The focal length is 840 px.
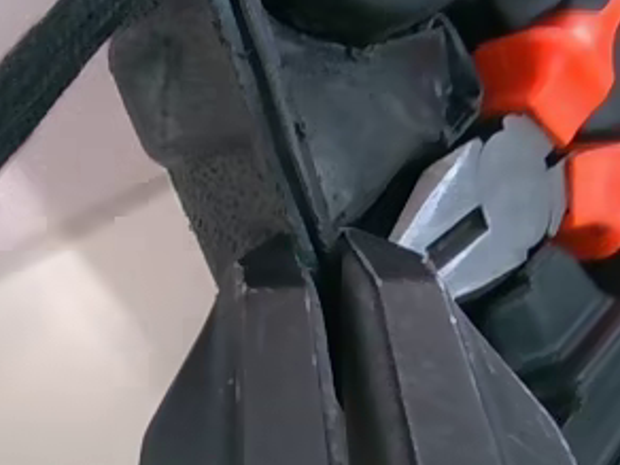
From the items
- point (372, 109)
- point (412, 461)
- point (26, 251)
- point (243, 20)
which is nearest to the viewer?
point (412, 461)

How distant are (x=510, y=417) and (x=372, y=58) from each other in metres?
0.067

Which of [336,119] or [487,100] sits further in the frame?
[487,100]

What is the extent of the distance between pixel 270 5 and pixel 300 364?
0.175 ft

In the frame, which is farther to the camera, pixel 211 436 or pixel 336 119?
pixel 336 119

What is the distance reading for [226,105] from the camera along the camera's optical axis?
95mm

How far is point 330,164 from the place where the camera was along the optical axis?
113 millimetres

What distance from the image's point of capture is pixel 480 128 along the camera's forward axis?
14.1 cm

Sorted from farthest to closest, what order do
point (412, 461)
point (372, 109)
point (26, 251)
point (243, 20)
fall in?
point (26, 251) → point (372, 109) → point (243, 20) → point (412, 461)

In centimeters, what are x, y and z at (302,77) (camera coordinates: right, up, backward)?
(-0.1, 2.0, -11.1)

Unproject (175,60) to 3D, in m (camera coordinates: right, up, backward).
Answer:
(-0.016, 0.020, -0.097)

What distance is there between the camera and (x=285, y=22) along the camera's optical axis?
10.8 centimetres

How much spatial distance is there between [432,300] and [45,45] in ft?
0.150

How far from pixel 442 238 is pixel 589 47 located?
2.00 inches

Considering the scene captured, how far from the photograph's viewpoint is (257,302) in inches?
3.04

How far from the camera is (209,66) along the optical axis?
0.310 feet

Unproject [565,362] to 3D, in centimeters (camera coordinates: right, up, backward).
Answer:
(4.1, -2.1, -13.8)

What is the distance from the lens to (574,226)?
0.487 feet

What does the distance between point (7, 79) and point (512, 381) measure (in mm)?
55

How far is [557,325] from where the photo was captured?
0.457ft

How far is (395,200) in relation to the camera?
126 millimetres

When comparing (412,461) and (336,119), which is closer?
(412,461)

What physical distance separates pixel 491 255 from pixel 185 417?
0.077 meters
